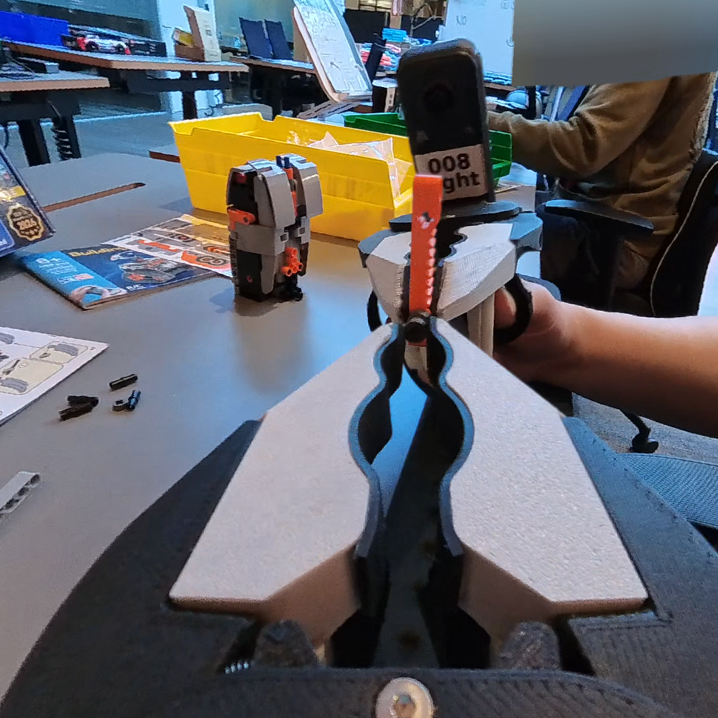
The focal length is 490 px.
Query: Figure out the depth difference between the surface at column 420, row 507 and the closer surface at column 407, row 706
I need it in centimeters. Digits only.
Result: 18.1
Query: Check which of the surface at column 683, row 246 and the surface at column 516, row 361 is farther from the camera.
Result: surface at column 683, row 246
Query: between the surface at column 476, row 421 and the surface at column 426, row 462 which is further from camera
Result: surface at column 426, row 462
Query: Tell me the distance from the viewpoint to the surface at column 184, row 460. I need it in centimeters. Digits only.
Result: 28.4
